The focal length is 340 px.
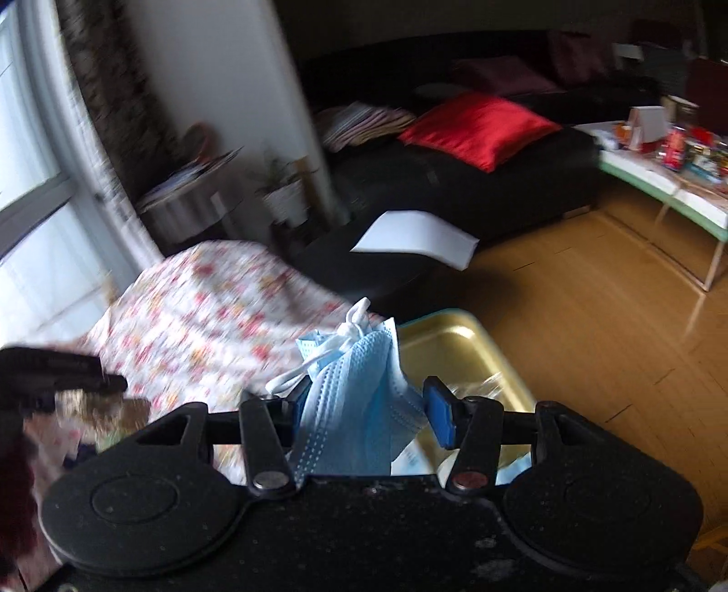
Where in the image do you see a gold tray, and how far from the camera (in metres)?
(451, 351), 0.392 metres

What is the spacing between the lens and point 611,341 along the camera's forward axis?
710 mm

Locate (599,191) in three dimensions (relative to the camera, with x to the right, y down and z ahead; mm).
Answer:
(937, -453, 1127)

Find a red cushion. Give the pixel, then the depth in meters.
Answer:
(478,128), 0.919 meters

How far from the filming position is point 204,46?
77.3 centimetres

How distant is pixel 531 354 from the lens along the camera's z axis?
2.506 feet

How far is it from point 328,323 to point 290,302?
77 mm

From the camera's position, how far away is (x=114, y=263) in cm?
111.0

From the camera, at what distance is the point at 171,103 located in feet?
2.81

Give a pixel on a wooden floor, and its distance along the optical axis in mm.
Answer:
(592, 319), 779 mm

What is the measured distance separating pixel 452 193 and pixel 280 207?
0.54 meters

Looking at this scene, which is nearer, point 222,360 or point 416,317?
point 222,360

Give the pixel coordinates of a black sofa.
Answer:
(478, 191)

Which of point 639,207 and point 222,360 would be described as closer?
point 222,360

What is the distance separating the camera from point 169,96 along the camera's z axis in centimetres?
84.0

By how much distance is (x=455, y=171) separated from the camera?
0.91 m

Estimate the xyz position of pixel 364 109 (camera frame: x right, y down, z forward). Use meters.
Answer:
(-0.032, -0.699, 1.110)

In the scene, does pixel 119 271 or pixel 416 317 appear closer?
pixel 416 317

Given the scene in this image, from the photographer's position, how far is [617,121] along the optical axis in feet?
3.99

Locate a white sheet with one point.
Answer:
[414, 237]

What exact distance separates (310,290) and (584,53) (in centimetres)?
274.8

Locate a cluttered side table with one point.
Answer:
(674,182)

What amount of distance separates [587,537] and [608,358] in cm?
84.9
